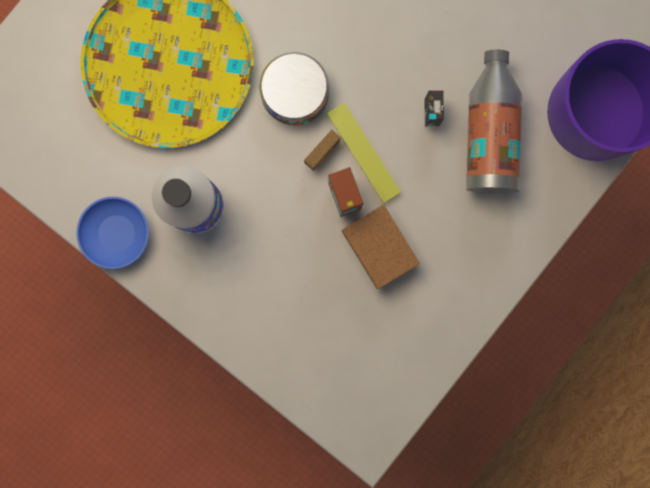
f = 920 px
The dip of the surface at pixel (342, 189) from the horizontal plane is 0°.
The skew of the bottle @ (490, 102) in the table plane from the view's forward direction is 4°.
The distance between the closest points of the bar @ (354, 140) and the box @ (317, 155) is 4 millimetres.
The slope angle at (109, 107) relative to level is 19°.
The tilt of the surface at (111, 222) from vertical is 90°.
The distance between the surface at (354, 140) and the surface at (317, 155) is 55 millimetres.
